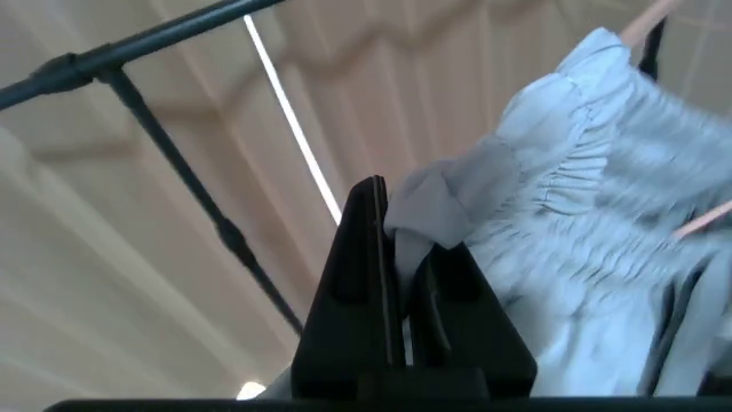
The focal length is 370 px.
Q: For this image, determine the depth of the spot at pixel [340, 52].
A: ~593 mm
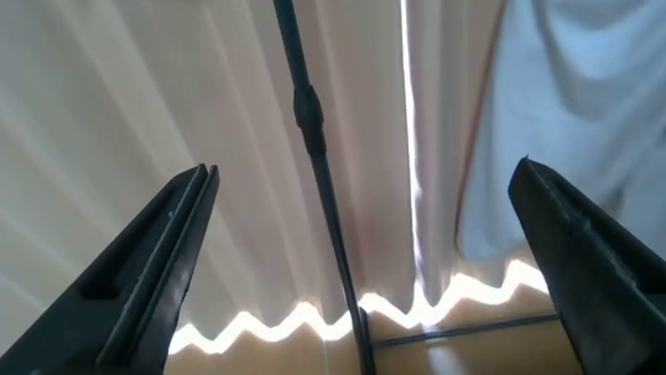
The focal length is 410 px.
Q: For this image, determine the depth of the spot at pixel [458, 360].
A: ~1002 mm
